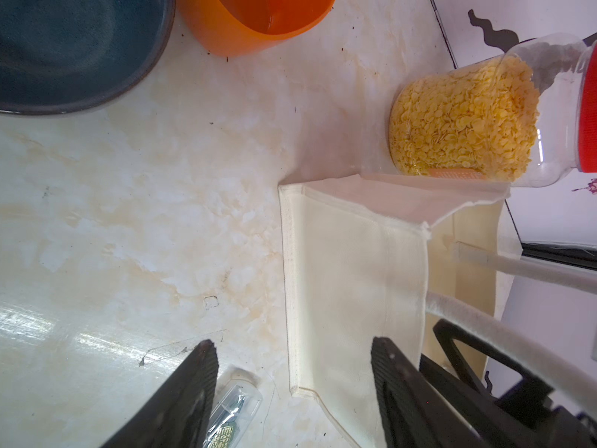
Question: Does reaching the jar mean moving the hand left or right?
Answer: right

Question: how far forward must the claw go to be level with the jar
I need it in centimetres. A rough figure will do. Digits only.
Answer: 19

